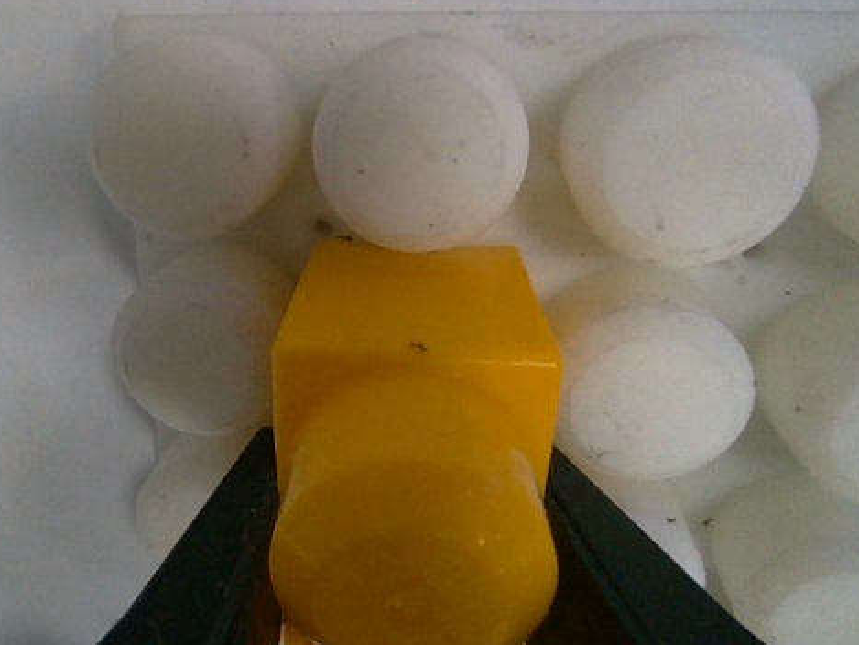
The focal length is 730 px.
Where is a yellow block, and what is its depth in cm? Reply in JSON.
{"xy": [416, 361], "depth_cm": 7.4}
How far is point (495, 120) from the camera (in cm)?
7.9
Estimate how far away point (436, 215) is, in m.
0.082
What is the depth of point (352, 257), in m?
0.096
